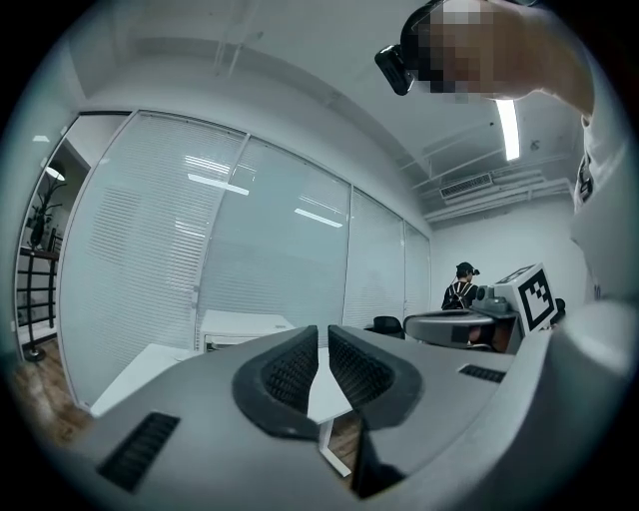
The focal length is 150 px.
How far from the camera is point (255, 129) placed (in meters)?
0.974

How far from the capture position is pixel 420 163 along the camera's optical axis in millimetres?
1991

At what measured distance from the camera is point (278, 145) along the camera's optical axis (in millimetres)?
1061

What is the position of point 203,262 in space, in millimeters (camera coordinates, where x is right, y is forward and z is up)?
(-661, 728, -53)

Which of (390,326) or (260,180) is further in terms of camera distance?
(390,326)

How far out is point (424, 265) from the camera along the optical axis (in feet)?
7.544

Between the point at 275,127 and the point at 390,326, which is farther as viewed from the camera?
the point at 390,326

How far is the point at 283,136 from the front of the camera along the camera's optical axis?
3.646 ft

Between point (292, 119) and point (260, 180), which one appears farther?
point (292, 119)

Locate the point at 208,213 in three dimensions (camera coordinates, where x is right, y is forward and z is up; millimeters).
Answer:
(-678, 775, 247)

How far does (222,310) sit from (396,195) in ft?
8.073

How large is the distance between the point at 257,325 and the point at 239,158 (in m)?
1.102

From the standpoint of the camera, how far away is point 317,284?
1.110 m

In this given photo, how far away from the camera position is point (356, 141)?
5.563 ft

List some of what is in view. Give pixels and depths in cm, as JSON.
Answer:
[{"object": "oven", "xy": [245, 329], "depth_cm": 52.6}]

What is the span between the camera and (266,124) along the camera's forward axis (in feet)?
3.382

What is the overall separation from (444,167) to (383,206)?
1.667 metres

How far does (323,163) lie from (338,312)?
1367 mm
